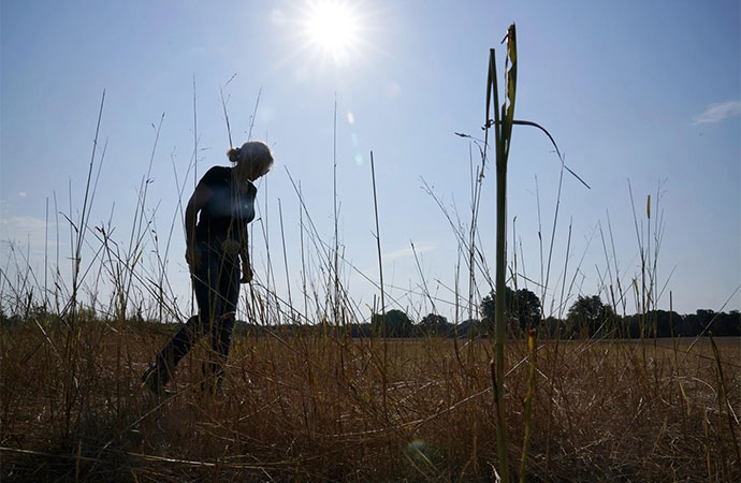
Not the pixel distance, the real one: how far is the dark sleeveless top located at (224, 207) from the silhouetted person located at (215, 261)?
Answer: Around 0.37m, point to point.
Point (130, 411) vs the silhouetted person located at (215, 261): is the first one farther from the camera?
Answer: no
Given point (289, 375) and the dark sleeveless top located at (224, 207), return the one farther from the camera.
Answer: The farther one is the dark sleeveless top located at (224, 207).
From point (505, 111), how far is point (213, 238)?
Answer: Best guess: 3.39m.
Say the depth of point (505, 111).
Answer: 1.43m.
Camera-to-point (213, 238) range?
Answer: It's 4.52m away.
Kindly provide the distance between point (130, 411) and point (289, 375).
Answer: It's about 0.77m.
